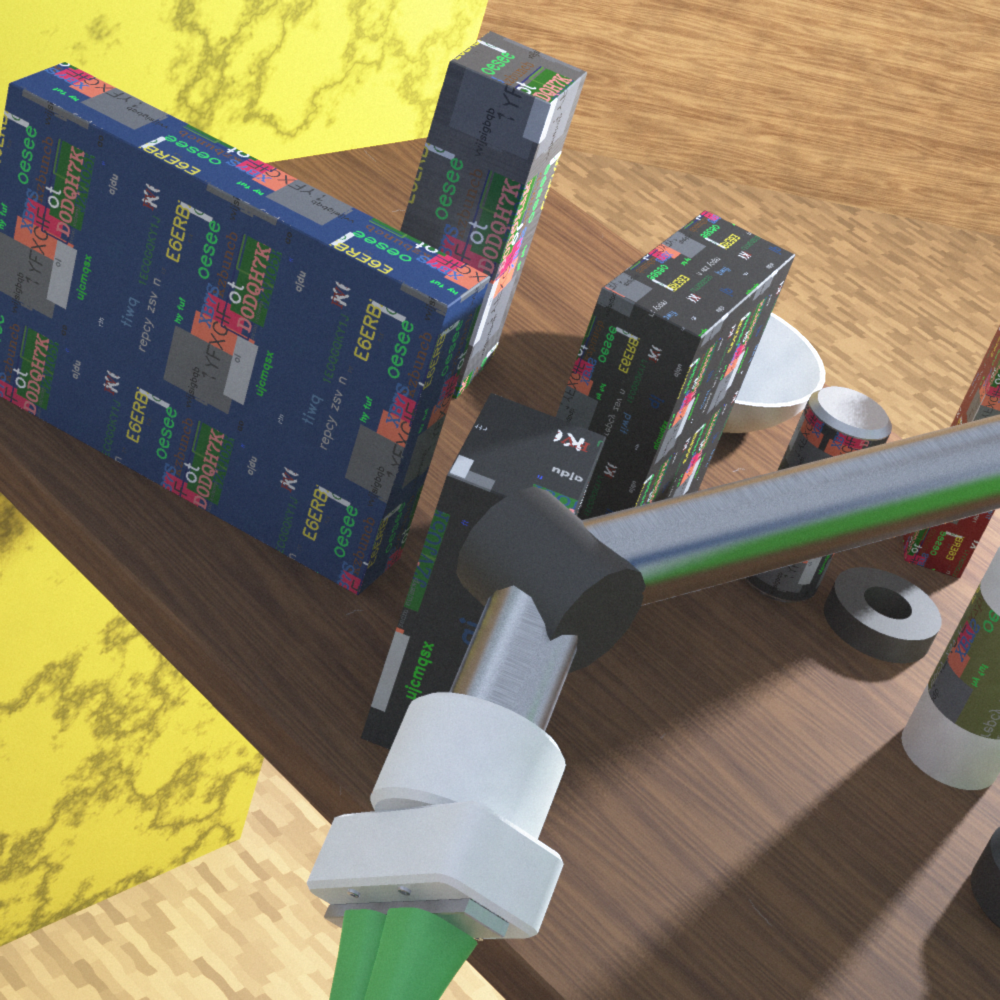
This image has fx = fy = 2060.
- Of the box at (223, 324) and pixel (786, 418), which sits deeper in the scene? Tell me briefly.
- pixel (786, 418)
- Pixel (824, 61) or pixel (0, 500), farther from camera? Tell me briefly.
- Pixel (824, 61) is deeper.
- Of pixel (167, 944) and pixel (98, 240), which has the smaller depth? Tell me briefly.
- pixel (98, 240)
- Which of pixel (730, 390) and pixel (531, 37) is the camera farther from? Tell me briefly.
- I think pixel (531, 37).
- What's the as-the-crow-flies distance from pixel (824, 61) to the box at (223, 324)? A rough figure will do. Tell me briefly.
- The distance is about 301 centimeters.
